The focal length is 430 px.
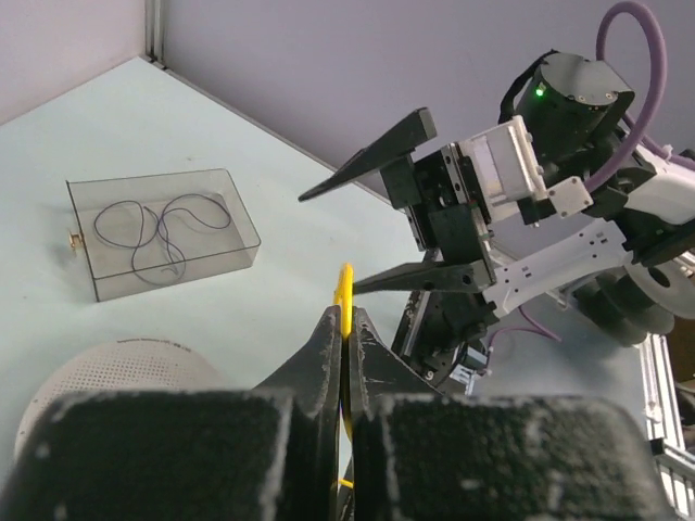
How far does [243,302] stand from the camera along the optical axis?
639 mm

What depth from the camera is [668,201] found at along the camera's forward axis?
0.446 m

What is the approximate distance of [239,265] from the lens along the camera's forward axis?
2.170 feet

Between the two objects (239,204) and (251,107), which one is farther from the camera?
(251,107)

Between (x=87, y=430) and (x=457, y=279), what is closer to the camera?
(x=87, y=430)

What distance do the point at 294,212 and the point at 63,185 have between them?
1.188 ft

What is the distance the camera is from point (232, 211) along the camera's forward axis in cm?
72.0

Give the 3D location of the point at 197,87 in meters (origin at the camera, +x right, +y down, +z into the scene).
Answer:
(-0.343, -0.392, 0.937)

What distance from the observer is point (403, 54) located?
73.9 cm

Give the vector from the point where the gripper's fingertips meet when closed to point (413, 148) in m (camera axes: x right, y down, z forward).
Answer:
(0.045, -0.098, 0.146)

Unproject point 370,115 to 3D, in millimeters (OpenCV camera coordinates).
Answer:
(39, -297, 850)

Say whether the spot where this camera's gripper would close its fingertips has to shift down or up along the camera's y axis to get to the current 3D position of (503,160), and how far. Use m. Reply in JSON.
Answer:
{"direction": "up", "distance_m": 0.078}

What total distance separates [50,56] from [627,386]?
1.211 metres

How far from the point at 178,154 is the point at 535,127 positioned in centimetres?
63.9

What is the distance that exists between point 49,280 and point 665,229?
2.561 ft

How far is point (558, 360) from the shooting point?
818mm

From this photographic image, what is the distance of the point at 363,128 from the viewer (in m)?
0.868

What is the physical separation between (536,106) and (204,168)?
613 millimetres

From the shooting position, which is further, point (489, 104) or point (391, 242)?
point (391, 242)

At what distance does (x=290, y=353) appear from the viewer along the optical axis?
62.2 cm

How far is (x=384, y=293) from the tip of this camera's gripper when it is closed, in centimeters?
60.8

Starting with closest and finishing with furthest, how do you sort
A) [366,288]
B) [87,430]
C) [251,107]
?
[87,430]
[366,288]
[251,107]

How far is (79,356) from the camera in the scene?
0.455 m

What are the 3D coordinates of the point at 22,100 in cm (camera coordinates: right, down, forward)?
(-52.5, -26.0, 67.0)

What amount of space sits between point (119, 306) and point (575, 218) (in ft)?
2.714

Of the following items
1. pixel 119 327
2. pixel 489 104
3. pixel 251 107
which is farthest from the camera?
pixel 251 107

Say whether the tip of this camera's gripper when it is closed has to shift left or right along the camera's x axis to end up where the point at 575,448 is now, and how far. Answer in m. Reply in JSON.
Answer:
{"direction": "right", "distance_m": 0.019}
